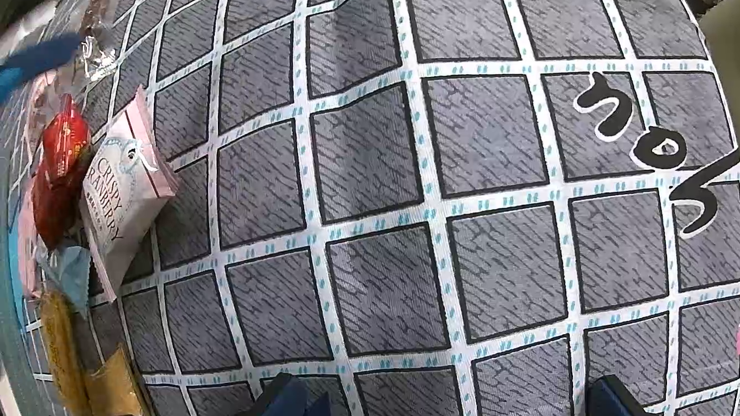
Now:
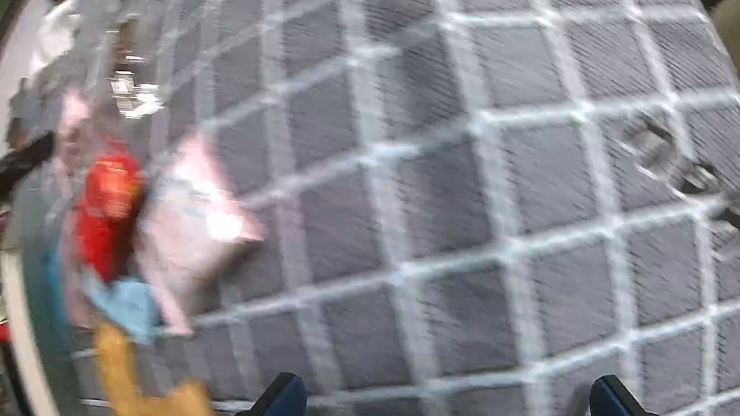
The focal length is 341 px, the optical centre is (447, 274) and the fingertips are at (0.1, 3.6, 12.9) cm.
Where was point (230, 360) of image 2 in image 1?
[157, 330]
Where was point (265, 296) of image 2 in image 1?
[188, 261]
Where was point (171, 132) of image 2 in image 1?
[124, 96]
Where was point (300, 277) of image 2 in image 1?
[221, 241]
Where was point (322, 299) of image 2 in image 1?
[240, 264]
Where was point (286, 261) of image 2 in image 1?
[210, 223]
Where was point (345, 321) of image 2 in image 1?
[261, 288]
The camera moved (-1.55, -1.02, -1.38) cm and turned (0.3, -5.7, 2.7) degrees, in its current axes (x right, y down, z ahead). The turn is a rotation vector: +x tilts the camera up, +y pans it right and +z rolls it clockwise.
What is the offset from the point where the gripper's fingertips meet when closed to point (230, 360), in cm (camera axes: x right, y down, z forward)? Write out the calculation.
In image 1: (157, 330)
Lens distortion: too large to triangulate
Depth ≈ 14.8 cm
Right of the camera ≈ -11.3 cm
Down from the camera ≈ 4.5 cm
Offset = (right, down, depth) - fingertips = (-11.3, 4.5, 14.8) - (0.1, 3.6, 12.9) = (-11.4, 0.9, 1.9) cm
If I closed now, would that point be between the fingertips? no
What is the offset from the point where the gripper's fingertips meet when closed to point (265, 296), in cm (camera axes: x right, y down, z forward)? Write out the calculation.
In image 1: (188, 261)
Lens distortion: too large to triangulate
Depth ≈ 14.0 cm
Right of the camera ≈ -8.3 cm
Down from the camera ≈ 1.0 cm
Offset = (right, down, depth) - fingertips = (-8.3, 1.0, 14.0) - (0.1, 3.6, 12.9) = (-8.4, -2.6, 1.1) cm
If I closed now, would that point be between the fingertips? no
